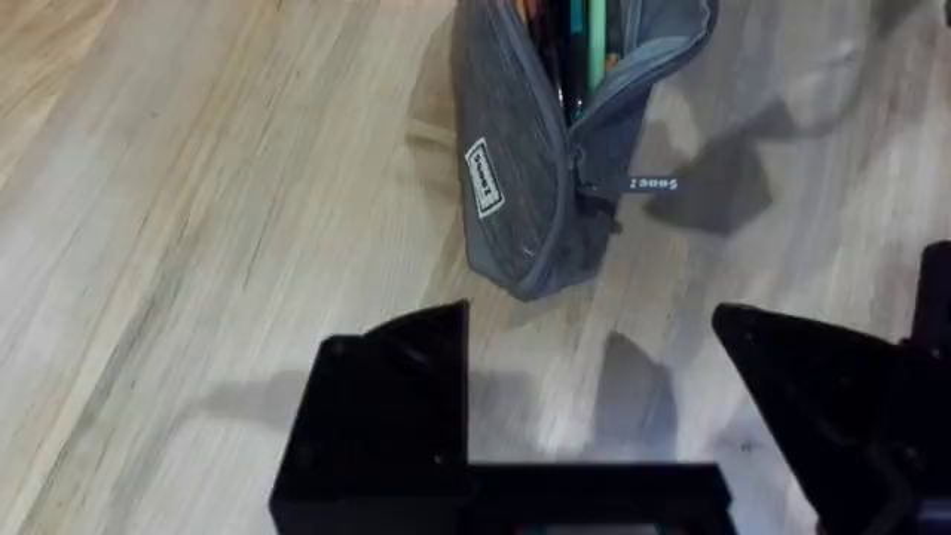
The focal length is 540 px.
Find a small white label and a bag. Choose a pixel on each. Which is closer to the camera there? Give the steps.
Small white label: pixel (485, 180), depth ≈ 27.7 cm
Bag: pixel (550, 164), depth ≈ 24.6 cm
Comparison: 24.6 < 27.7
Closer to the camera: bag
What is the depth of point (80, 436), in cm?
26.5
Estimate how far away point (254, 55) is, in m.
0.32
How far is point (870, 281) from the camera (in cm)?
33.7
